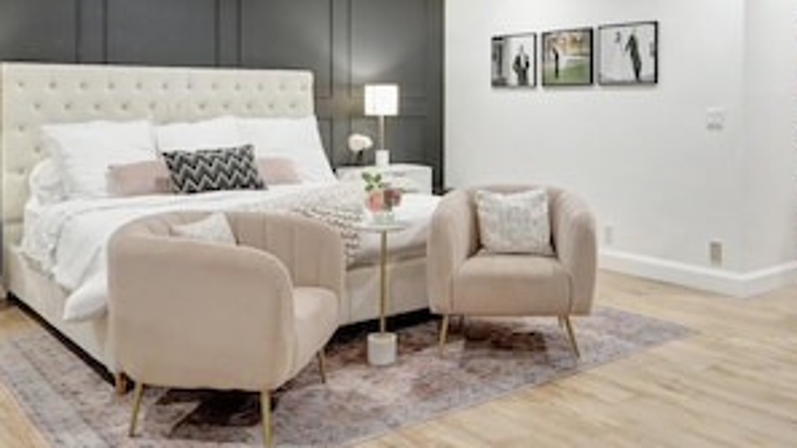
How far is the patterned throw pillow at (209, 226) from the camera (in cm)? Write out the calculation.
Endpoints: (176, 228), (234, 234)
True size ≈ 26.0 cm
Size in the image = √((234 - 176)² + (234 - 228)²) = 58 px
Focal length ≈ 790 px
Depth = focal length · true size / size in the image = 790 · 26.0 / 58 = 354.1 cm
